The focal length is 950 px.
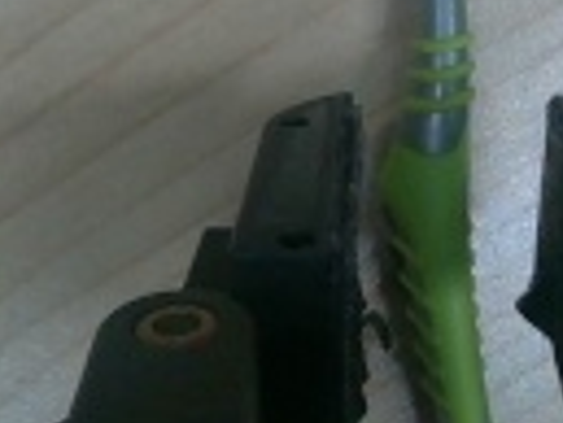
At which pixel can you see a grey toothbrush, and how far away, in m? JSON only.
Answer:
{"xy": [429, 215], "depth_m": 0.110}

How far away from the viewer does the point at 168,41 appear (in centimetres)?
12.1

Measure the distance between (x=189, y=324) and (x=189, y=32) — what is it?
2.16 inches

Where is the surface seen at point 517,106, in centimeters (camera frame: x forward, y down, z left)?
(12.5, -1.4, -3.2)

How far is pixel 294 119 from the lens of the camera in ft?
0.370

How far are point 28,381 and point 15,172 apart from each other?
2.7 cm

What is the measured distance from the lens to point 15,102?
121 millimetres

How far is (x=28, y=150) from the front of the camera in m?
0.122

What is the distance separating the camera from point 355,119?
11.8 centimetres

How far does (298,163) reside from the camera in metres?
0.089

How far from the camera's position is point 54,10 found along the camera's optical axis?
4.69 inches

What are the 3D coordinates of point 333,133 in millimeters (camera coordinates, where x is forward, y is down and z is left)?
(94, -8, -5)

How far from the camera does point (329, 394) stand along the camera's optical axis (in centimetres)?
7.8
